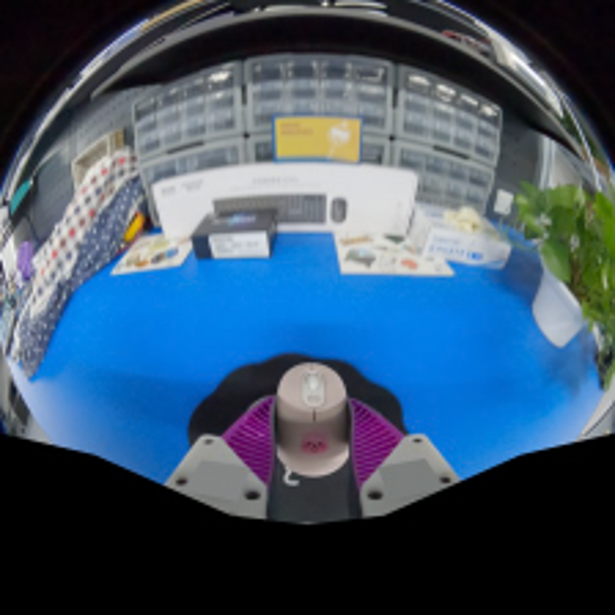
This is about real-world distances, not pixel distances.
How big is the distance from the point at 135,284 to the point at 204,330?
219 mm

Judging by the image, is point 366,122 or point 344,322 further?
point 366,122

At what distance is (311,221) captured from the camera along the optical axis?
44.6cm

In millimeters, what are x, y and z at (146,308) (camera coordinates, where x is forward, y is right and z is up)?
(319, -256, -3)

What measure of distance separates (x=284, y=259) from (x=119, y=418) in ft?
1.146

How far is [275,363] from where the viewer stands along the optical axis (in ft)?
0.834

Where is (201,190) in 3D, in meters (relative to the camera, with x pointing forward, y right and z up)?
(0.399, -0.208, 0.227)

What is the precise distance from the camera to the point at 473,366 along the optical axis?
0.242 metres

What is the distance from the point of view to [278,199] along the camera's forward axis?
415 mm

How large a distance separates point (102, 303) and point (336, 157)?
0.510 meters

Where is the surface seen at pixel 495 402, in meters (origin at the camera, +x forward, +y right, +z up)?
(0.202, 0.226, -0.115)

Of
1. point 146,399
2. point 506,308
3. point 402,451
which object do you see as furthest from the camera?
point 506,308

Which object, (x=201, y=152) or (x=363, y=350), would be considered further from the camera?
(x=201, y=152)

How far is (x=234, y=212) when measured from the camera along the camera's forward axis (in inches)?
16.68

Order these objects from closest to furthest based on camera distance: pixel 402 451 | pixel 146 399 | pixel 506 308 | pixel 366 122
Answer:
pixel 402 451 < pixel 146 399 < pixel 506 308 < pixel 366 122

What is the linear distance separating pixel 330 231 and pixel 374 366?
30.0 centimetres

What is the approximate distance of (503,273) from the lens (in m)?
0.389

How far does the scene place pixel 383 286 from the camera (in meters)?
0.349

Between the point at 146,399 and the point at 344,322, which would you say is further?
the point at 344,322

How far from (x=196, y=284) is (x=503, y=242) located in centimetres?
59.6

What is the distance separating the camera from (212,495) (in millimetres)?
58

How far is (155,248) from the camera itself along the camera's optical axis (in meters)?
0.454

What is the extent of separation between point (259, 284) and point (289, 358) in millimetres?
141
